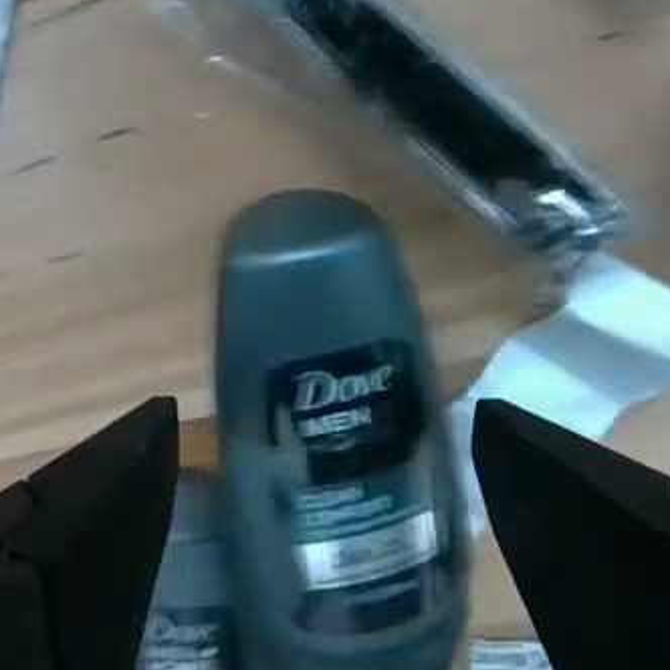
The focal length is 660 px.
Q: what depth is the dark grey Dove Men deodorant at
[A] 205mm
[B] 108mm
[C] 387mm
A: [B]
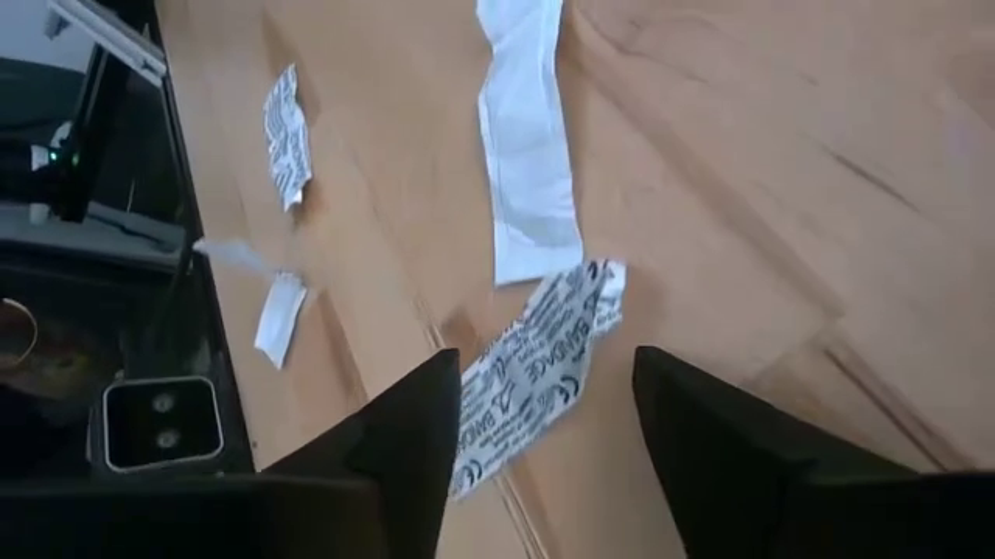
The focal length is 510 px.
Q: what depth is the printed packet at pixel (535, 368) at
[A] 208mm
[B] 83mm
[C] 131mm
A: [C]
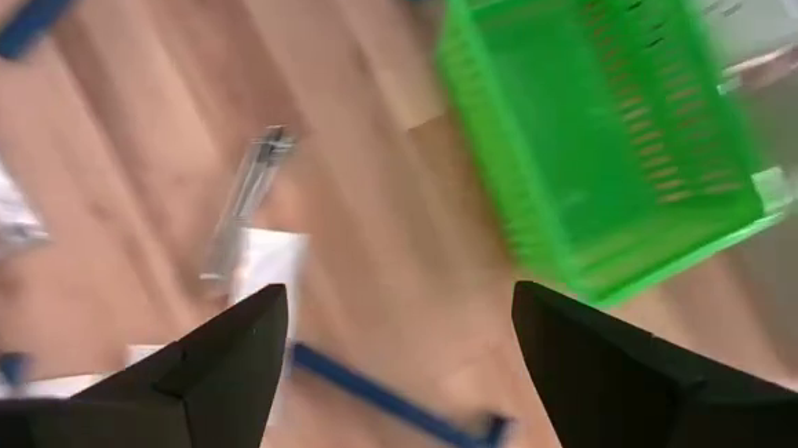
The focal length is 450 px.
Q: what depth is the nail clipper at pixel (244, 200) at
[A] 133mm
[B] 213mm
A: [B]
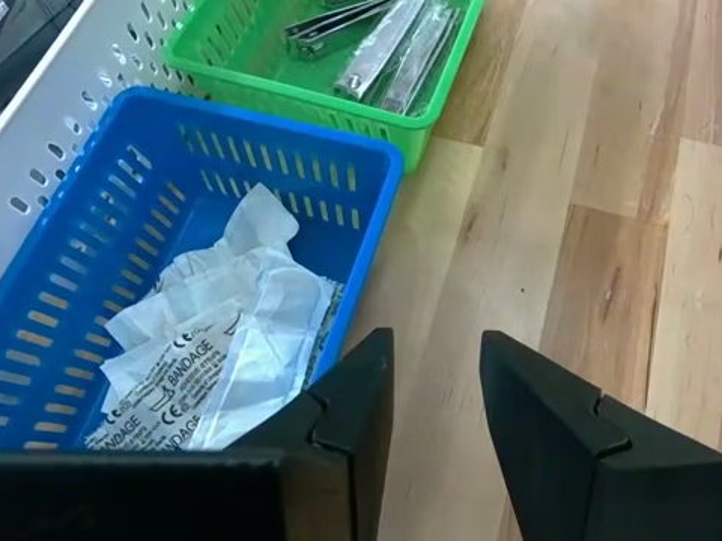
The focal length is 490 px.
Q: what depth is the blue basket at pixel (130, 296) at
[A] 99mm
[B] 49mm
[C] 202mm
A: [C]
